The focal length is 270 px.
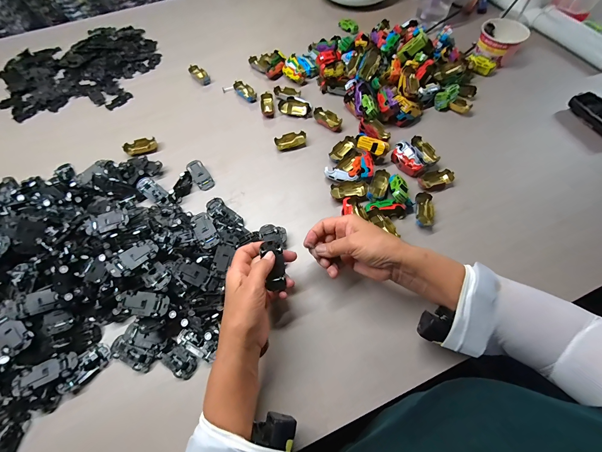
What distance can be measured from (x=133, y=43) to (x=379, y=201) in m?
0.78

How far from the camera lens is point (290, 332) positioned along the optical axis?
15.05 inches

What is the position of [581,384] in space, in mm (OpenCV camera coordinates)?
(291, 163, 276)

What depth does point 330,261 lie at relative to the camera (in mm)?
379

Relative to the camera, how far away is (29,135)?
1.951ft

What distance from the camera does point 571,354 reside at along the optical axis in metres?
0.29

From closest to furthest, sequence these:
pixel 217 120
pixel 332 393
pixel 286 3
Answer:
pixel 332 393 < pixel 217 120 < pixel 286 3

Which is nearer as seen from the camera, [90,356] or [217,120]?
[90,356]

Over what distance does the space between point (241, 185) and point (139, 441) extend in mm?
450

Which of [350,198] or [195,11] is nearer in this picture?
[350,198]

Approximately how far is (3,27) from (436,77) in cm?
243.2

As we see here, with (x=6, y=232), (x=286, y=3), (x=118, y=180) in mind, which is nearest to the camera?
(x=6, y=232)

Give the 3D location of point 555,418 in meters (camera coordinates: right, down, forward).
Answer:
(0.191, 0.145, 0.201)

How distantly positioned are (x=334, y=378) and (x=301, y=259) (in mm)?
171

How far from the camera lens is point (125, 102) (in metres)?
0.63

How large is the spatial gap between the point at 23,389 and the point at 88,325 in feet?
0.29

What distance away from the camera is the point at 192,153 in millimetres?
545

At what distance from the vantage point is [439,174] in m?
0.50

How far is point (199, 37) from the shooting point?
2.452 feet

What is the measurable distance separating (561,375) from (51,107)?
1.04 meters

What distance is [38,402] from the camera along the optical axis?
34.2 cm

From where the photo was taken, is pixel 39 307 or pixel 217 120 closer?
pixel 39 307

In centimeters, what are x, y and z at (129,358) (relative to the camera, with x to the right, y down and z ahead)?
(-23.4, 18.0, 36.4)
